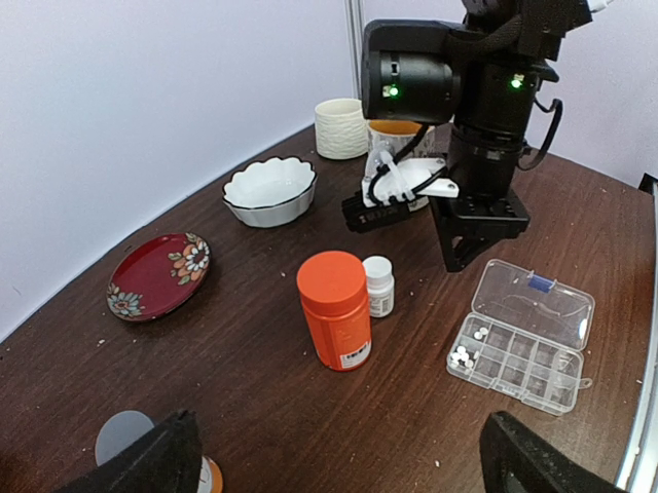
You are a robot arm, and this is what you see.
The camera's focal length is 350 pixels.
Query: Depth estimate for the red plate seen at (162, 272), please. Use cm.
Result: 42.6 cm.
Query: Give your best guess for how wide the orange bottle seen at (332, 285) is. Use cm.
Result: 4.9 cm.
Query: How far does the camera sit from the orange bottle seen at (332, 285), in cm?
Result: 24.7 cm.
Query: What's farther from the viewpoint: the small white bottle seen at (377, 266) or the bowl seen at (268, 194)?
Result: The bowl.
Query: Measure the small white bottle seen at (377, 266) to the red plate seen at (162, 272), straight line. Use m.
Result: 0.293 m.
